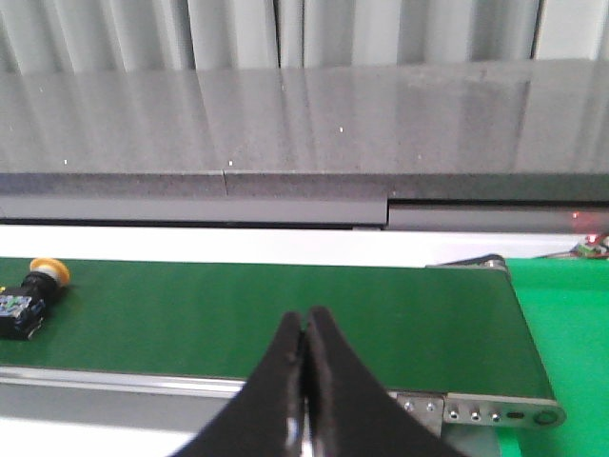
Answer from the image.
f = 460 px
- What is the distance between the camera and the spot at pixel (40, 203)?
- Close to 70.8 cm.
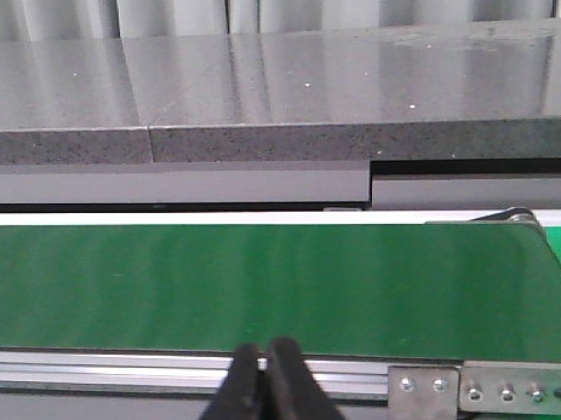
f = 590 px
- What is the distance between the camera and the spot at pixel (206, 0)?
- Close to 118.8 cm.
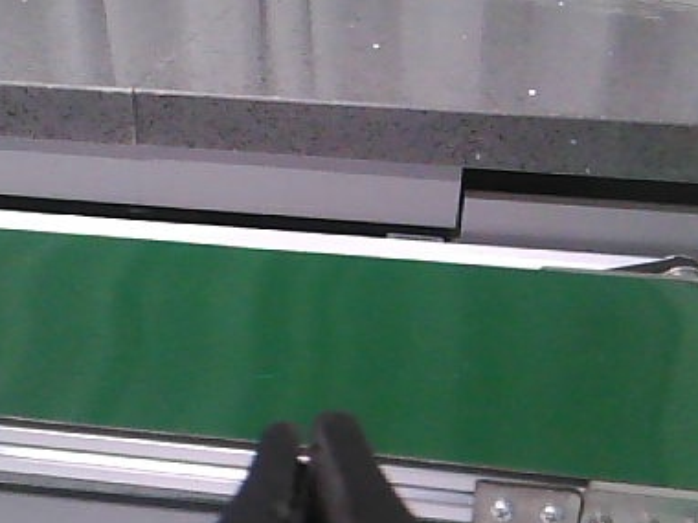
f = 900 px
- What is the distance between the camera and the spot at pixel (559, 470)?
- Close to 30.1 cm.
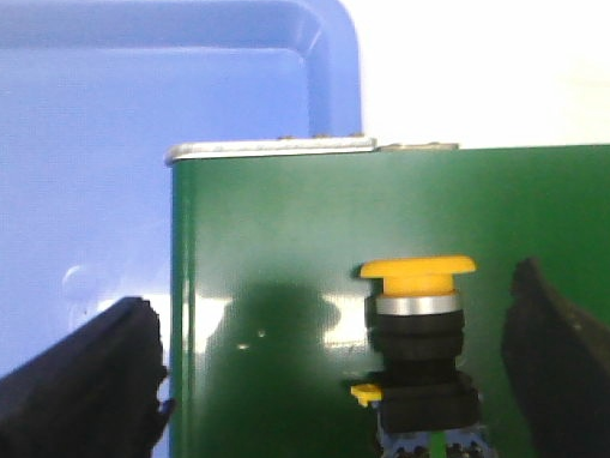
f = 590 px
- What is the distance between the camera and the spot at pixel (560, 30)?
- Close to 28.8 cm.
